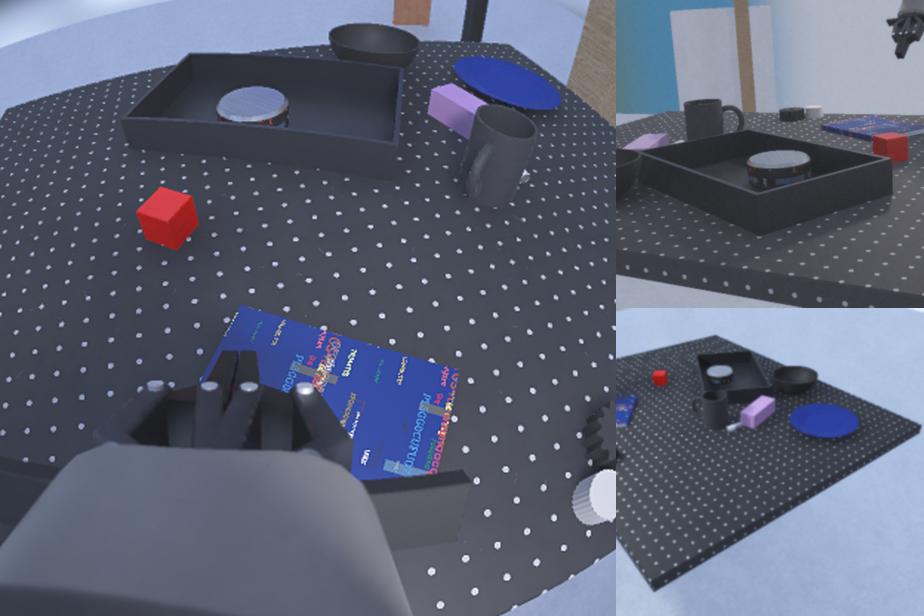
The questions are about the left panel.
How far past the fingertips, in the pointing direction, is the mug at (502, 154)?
8.1 in.
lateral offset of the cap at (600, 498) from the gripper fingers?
Right by 9.1 in.
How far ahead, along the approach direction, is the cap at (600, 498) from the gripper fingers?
0.9 in.
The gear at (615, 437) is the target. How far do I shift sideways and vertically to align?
Right by 10.2 in, down by 3.3 in.
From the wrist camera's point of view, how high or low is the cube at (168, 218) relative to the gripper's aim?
Up by 2.4 in.
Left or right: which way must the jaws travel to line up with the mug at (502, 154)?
Right.
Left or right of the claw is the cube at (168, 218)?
Left.
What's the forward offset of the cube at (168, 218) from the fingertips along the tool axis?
8.2 in.
